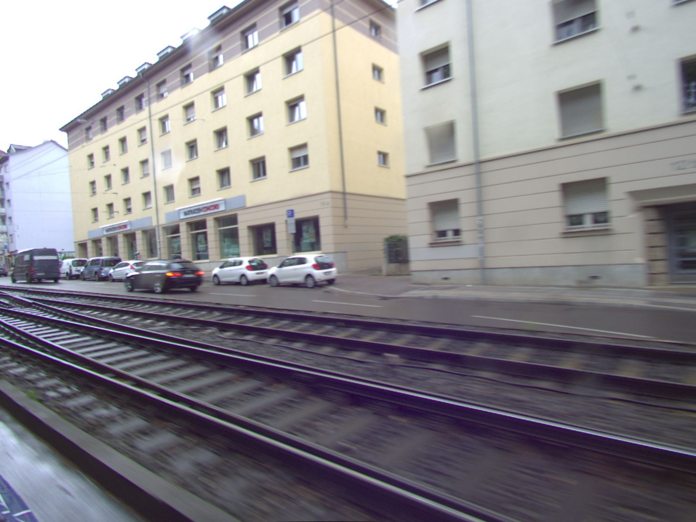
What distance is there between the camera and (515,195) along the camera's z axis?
1522cm

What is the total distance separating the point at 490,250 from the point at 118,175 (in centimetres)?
3724

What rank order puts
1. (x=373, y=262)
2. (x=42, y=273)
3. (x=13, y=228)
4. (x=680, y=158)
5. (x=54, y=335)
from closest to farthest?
(x=54, y=335) < (x=680, y=158) < (x=373, y=262) < (x=42, y=273) < (x=13, y=228)

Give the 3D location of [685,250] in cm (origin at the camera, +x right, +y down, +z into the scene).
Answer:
(987, -30, 1311)

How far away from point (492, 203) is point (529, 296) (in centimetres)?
437

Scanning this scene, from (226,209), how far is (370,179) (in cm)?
1036

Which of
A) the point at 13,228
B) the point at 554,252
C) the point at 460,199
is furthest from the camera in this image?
the point at 13,228

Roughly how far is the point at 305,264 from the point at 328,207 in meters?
5.76

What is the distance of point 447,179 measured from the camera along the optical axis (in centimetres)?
1676

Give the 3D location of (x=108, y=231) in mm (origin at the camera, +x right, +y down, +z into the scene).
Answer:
(-23695, -2872, 42110)

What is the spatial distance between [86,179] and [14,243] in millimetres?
31975

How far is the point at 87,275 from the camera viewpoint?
33656 mm

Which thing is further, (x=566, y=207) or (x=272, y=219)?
(x=272, y=219)

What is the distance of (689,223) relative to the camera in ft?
42.7

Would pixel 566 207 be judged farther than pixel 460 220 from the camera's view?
No

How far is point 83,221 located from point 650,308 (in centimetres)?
5079

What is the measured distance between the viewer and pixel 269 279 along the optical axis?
21.0 m

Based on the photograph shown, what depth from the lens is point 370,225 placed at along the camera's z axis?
27.2 meters

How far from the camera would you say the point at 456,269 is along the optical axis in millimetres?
16688

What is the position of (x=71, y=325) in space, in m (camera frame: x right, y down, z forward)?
(-6.38, 1.45, 9.78)

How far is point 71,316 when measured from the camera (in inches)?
447

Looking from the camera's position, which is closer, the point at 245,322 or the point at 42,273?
the point at 245,322

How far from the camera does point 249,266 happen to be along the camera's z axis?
22.4 meters
